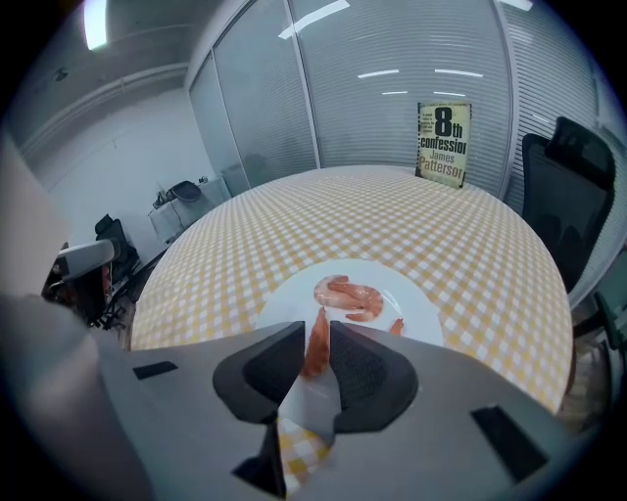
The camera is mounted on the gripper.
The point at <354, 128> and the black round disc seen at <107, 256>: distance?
No black round disc visible
Where in the image can you see the round table?
<392, 211>
Is there a round white plate in view? Answer yes or no.
Yes
